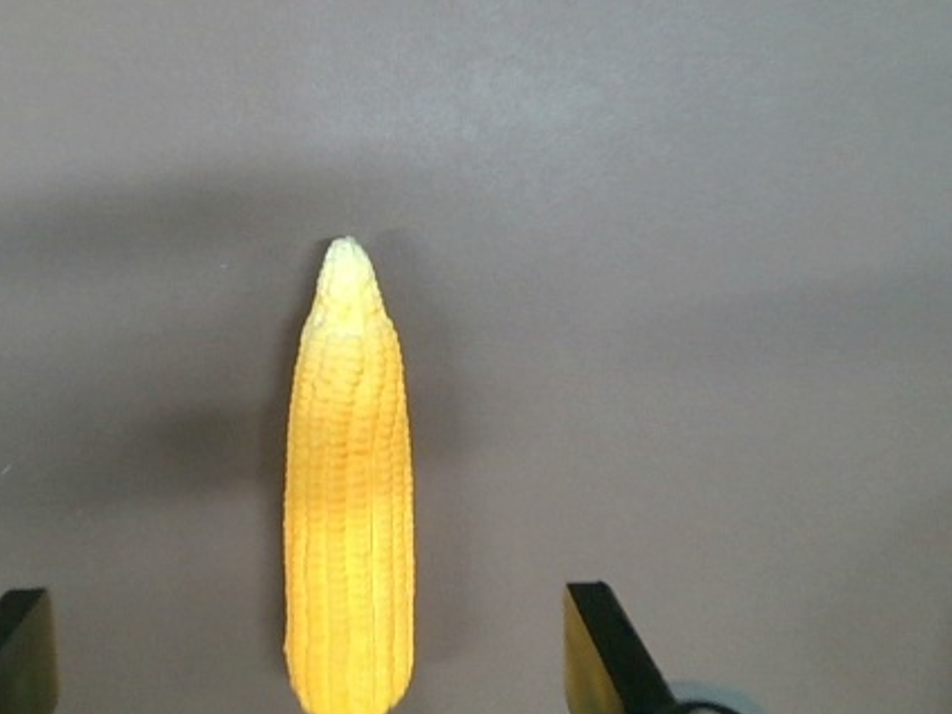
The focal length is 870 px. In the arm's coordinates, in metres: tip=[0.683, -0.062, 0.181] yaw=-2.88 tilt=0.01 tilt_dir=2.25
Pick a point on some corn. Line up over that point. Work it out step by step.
Corn: pixel (351, 472)
Going straight down, the gripper lands at: (332, 398)
Error right in the picture ≈ 0.006 m
Error up in the picture ≈ -0.027 m
Picture right, in the arm's axes = (cos(yaw), sin(yaw)) = (cos(-2.88), sin(-2.88)) = (-0.966, -0.259)
Picture up, in the arm's axes = (-sin(yaw), cos(yaw)) = (0.259, -0.966)
Move = error right * picture right + error up * picture up = 0.006 * (-0.966, -0.259) + (-0.027) * (0.259, -0.966) = (-0.013, 0.025) m
New position = tip + move = (0.683, -0.062) + (-0.013, 0.025) = (0.670, -0.037) m
Length of the move = sqrt((-0.013)^2 + 0.025^2) = 0.028 m
Already lined up (within 0.02 m)? 0.028 >= 0.02, so no
